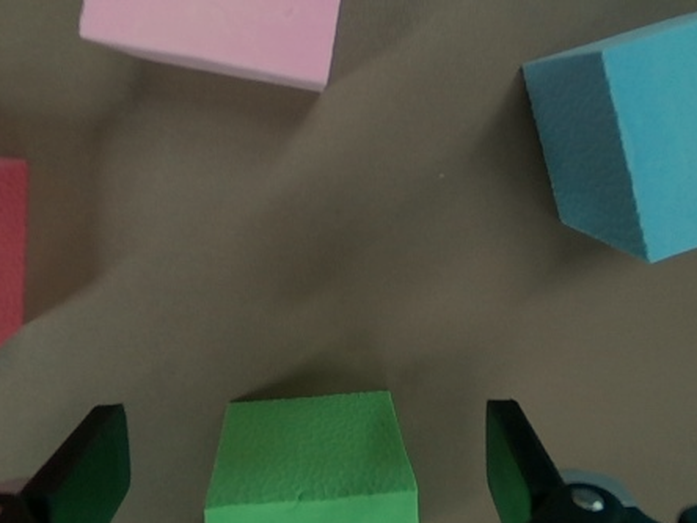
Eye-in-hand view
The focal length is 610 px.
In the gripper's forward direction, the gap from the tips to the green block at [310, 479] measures 0.8 cm.
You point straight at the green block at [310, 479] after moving 0.0 cm right and 2.5 cm down.
